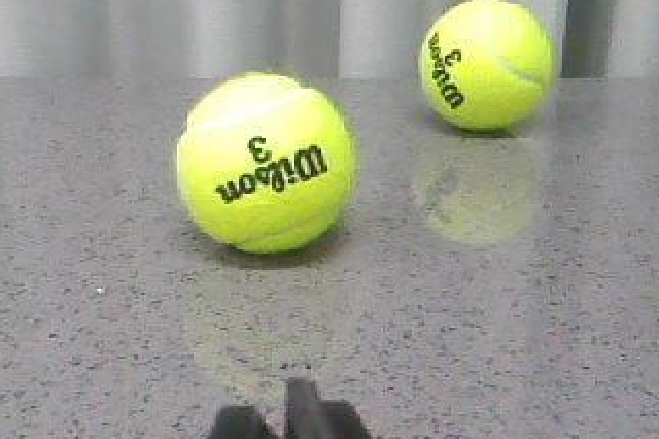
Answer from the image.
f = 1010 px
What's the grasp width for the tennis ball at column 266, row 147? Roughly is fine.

About 6 cm.

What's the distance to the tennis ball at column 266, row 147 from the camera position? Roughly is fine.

35 cm from the camera.

